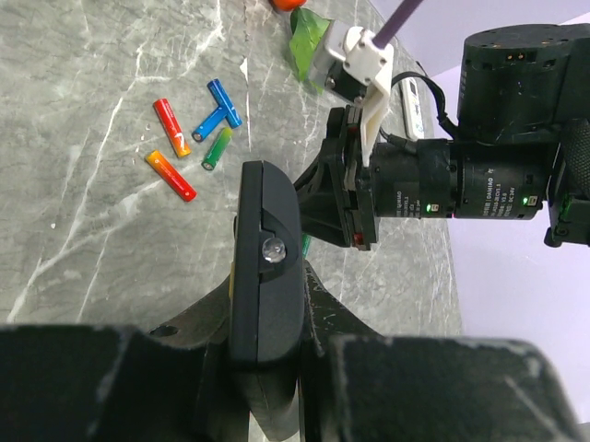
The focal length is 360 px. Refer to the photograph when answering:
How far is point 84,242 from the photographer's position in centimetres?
21.1

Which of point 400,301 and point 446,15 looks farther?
point 446,15

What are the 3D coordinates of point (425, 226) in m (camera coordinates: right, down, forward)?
(0.248, 0.007, 0.678)

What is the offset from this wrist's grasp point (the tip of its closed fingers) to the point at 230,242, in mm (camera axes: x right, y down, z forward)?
(-47, -2, 149)

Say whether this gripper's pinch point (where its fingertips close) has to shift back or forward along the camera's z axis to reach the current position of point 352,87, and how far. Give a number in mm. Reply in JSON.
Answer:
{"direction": "forward", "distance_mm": 57}

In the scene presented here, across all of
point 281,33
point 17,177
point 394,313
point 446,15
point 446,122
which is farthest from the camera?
point 446,15

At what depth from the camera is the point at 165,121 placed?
0.262 metres

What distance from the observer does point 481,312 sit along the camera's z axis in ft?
2.501

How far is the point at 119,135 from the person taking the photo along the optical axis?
0.239 meters

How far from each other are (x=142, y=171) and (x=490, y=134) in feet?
0.740

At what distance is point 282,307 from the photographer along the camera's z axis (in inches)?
2.74

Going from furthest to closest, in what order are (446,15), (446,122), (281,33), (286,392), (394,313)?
(446,15)
(394,313)
(281,33)
(446,122)
(286,392)

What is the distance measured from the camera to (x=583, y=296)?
66.4 cm

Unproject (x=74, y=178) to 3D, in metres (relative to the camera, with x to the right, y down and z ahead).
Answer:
(-0.131, -0.027, 0.213)

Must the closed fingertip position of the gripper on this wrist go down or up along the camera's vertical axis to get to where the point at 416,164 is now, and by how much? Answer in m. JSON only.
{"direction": "up", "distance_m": 0.058}

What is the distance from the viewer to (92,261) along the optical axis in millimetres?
213

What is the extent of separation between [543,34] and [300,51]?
0.259 m

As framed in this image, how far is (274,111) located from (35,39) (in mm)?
212

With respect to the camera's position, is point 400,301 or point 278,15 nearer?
point 278,15

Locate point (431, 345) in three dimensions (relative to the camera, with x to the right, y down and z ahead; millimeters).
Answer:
(13, 11, 33)

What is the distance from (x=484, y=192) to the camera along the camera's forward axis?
23.4 centimetres

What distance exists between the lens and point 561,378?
2.191ft

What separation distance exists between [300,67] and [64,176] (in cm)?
28.6

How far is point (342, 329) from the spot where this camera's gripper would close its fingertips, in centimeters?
7.3

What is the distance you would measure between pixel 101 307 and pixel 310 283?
0.158m

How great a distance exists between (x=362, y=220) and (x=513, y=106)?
0.116 m

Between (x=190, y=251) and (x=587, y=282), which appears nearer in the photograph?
(x=190, y=251)
